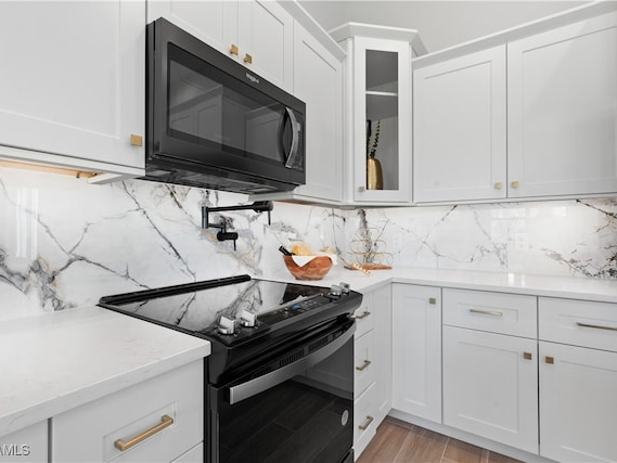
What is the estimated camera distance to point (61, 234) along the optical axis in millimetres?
1072

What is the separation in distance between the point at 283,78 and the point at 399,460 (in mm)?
1976

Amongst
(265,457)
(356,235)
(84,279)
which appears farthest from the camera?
(356,235)

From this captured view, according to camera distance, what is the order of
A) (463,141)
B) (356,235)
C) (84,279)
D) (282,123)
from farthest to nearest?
(356,235) → (463,141) → (282,123) → (84,279)

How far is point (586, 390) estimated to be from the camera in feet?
5.02

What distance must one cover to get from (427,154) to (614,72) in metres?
0.97

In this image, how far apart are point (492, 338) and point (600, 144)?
115 cm

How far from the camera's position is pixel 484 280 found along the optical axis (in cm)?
190

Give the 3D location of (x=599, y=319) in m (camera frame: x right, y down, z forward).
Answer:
(1.28, 0.39, 1.51)

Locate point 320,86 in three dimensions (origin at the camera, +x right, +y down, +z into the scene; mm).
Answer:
(67, -831, 1919)

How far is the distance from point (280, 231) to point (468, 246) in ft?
4.31

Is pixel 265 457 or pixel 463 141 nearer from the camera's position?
pixel 265 457

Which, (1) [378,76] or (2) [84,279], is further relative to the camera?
(1) [378,76]

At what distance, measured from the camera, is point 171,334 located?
84cm

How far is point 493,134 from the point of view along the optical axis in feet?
6.69

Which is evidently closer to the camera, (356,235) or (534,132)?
(534,132)

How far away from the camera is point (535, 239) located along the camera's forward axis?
2.14 meters

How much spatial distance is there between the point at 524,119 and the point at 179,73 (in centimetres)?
188

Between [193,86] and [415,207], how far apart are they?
189 cm

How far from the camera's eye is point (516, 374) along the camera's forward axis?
168cm

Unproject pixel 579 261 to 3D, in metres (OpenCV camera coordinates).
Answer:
(1.61, 0.18, 2.03)

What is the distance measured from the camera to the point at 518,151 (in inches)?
77.5

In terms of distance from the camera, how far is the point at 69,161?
2.76 feet
